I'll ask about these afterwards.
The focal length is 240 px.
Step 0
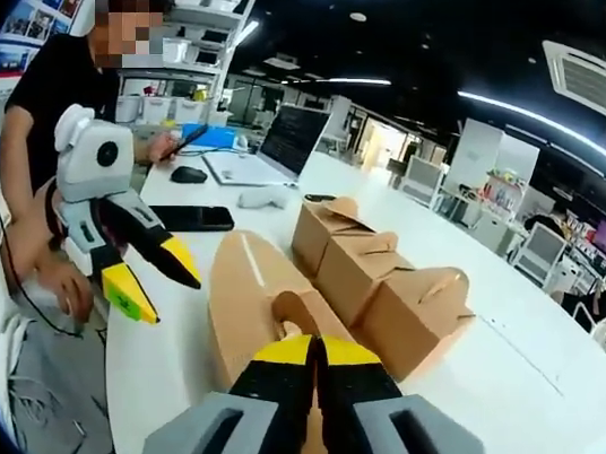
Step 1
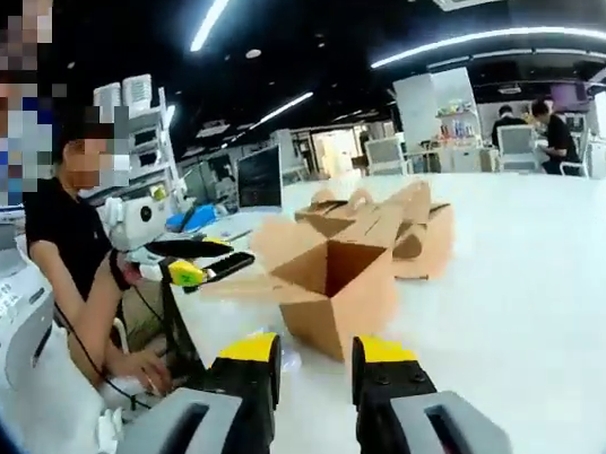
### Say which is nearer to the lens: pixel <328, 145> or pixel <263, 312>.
Pixel <263, 312>

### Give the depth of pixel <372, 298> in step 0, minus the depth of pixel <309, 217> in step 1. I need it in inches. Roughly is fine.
-8 inches

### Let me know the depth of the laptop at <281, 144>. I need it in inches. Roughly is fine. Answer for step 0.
33 inches

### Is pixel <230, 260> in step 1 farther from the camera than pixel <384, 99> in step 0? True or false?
False

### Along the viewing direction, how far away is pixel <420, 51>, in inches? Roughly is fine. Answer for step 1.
113 inches

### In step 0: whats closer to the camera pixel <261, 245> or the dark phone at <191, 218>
Pixel <261, 245>

